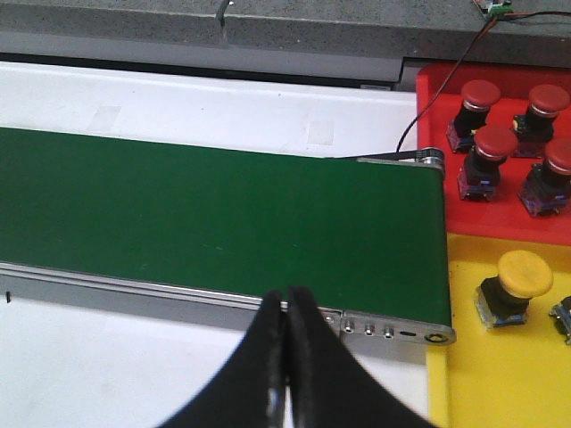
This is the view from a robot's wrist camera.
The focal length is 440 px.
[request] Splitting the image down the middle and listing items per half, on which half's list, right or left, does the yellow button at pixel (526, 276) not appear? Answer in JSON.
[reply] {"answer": "left"}
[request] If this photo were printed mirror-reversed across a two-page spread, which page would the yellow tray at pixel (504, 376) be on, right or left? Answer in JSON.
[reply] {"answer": "left"}
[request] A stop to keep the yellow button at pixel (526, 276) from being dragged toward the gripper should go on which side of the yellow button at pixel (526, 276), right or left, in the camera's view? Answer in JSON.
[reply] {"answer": "left"}
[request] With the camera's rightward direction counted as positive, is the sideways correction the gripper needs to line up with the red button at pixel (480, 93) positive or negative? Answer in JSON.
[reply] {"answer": "positive"}
